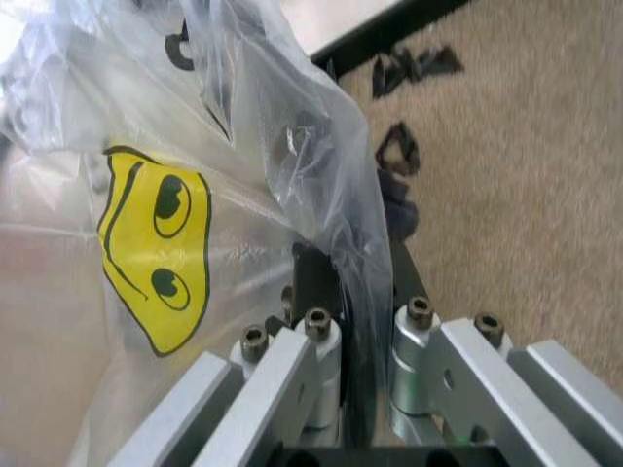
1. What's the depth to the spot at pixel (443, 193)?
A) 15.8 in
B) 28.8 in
A
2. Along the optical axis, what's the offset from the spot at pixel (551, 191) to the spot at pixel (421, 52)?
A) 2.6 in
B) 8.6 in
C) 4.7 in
C
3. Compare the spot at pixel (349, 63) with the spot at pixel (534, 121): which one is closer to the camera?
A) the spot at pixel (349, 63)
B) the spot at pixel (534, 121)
B
